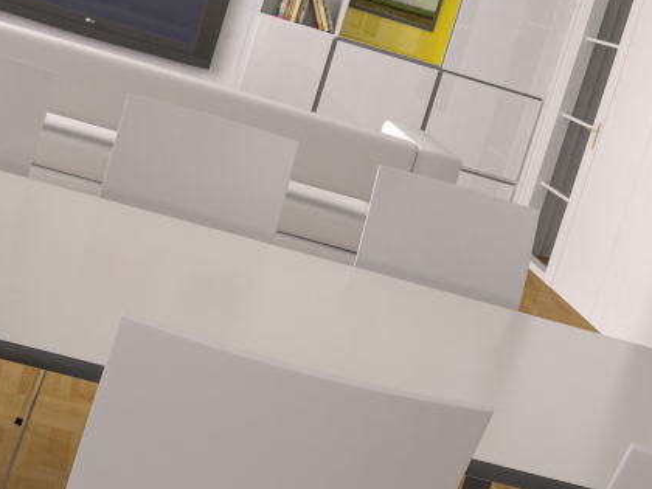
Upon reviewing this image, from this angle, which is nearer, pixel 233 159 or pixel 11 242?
pixel 11 242

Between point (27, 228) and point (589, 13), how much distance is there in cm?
660

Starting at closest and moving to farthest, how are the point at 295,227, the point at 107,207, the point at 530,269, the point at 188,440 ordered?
1. the point at 188,440
2. the point at 107,207
3. the point at 295,227
4. the point at 530,269

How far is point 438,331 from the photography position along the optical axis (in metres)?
2.97

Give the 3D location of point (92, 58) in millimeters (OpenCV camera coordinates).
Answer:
(-862, -686, 5037)

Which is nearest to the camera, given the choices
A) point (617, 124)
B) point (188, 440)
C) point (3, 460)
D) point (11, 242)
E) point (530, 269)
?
point (188, 440)

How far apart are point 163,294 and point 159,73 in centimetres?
263

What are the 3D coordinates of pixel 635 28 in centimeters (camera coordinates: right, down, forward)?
(181, -125, 793)

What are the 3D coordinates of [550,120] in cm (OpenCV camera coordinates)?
(147, -81, 898)

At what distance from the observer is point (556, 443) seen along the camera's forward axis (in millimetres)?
2421

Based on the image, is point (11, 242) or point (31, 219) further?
point (31, 219)

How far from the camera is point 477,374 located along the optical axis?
8.89 feet

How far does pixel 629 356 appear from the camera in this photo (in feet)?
10.9

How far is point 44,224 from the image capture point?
282 centimetres

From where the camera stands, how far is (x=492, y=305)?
342 cm

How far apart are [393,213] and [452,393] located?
1.27m

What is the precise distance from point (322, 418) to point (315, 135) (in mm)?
3578

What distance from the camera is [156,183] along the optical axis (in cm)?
362

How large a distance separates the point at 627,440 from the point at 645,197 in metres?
4.79

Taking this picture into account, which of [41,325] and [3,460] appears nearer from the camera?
[41,325]

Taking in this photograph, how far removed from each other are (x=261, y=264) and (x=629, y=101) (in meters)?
5.10

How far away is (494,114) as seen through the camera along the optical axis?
30.2ft

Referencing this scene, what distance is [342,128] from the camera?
17.1 ft
